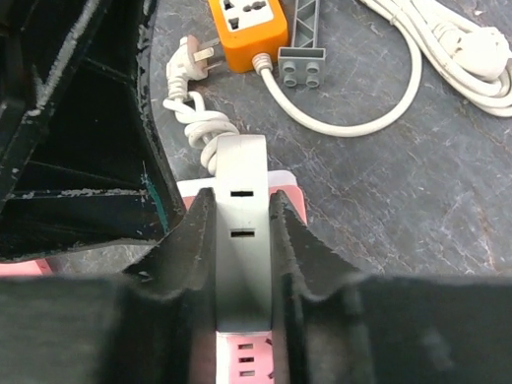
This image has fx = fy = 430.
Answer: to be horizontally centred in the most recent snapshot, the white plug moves left.
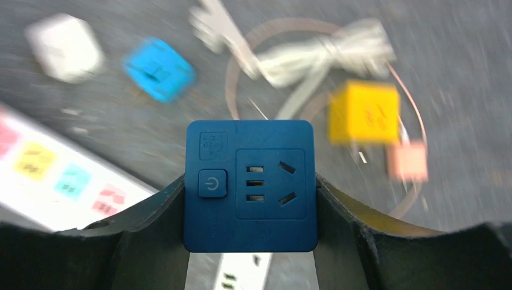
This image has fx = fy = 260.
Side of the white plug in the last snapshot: left.
